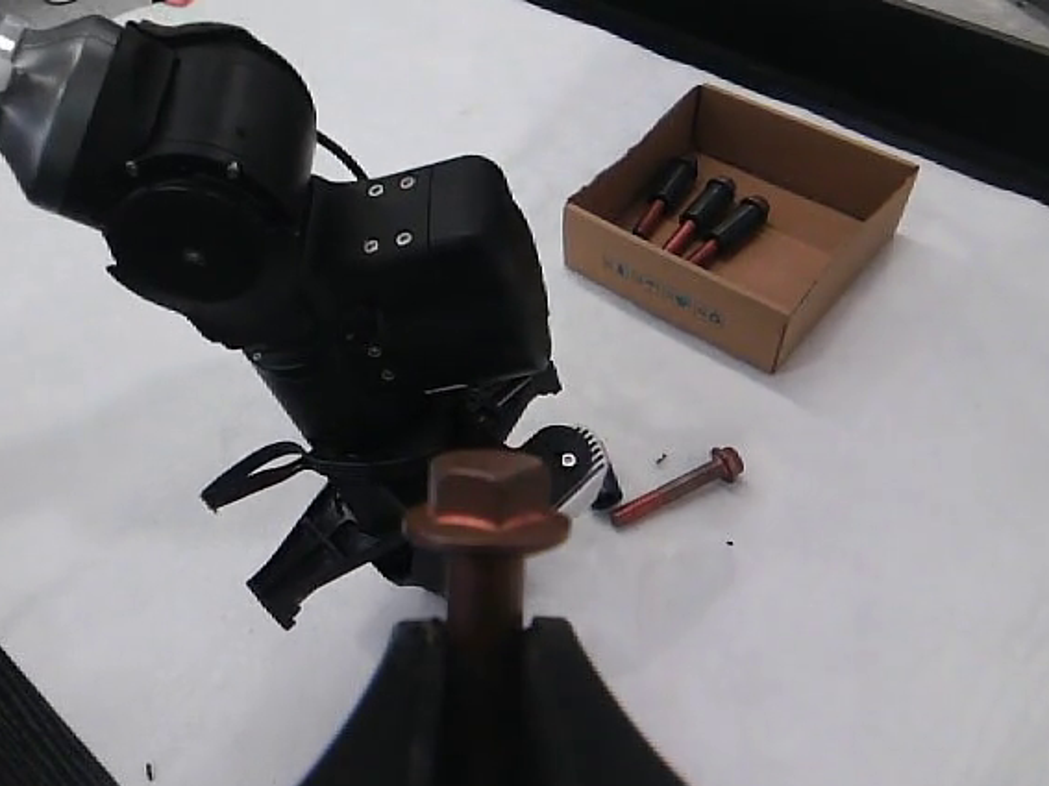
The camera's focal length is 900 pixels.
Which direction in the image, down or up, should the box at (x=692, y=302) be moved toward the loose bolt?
Down
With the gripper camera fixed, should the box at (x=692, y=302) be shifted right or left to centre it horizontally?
Left
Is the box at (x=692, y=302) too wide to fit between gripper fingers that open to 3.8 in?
Yes
